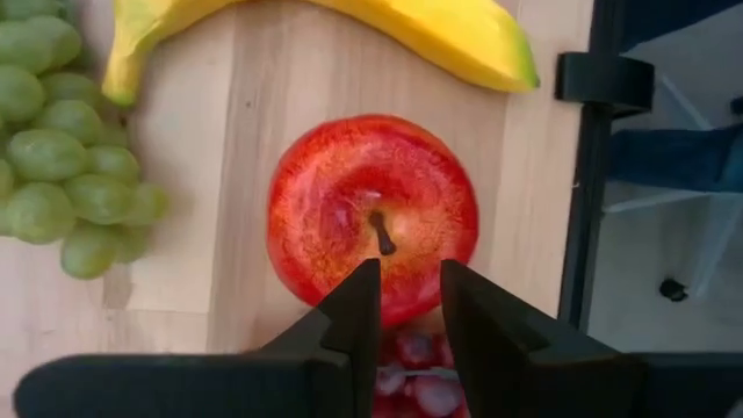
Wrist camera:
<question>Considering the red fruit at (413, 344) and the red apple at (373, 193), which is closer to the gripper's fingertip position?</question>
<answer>the red apple</answer>
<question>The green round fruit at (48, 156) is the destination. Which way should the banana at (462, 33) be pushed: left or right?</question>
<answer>left</answer>
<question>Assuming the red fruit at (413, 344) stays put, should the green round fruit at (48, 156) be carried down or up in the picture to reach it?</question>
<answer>down</answer>
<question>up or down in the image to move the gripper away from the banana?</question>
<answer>down</answer>
